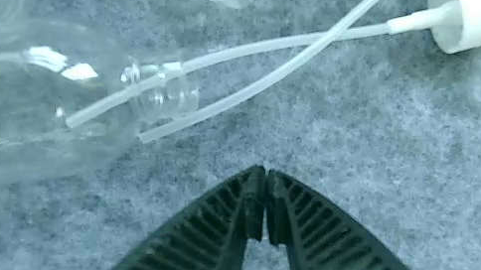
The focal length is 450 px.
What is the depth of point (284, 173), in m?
0.136
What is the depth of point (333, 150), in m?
0.137
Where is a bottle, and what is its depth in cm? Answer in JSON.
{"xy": [39, 70], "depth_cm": 14.0}
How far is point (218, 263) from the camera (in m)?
0.087
